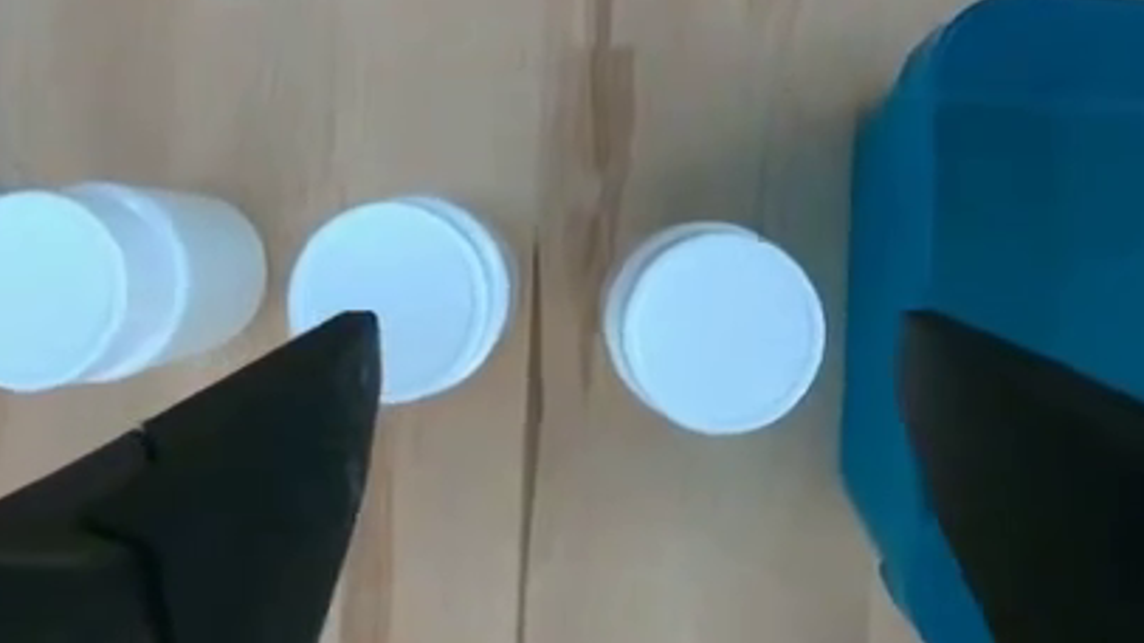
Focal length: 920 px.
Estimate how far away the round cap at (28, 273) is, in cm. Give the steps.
True size ≈ 3.5 cm
Edge pixels: (28, 193), (28, 390)
Size in pixels = 390 - 193 = 197 px
Distance = focal length · true size / size in pixels = 920 · 3.5 / 197 = 16.3 cm
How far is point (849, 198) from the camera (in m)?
0.237
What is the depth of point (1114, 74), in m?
0.214
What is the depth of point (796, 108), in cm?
23.7
